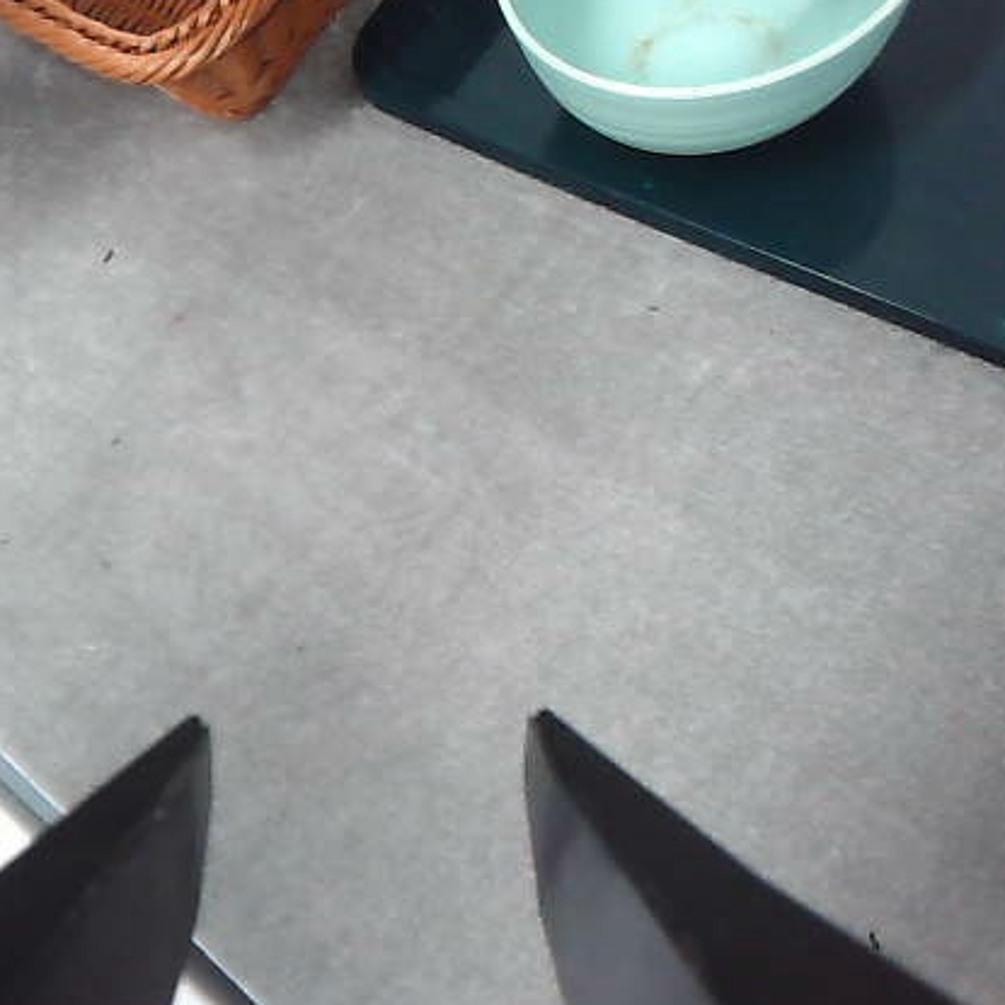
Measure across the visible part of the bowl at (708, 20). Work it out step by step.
Real size ≈ 10.0 cm
Opposite edges: (509, 33), (892, 33)
Size in the image = 892 - 509 = 383 px
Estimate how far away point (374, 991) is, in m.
0.282
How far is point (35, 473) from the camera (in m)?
0.375
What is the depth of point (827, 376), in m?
0.309
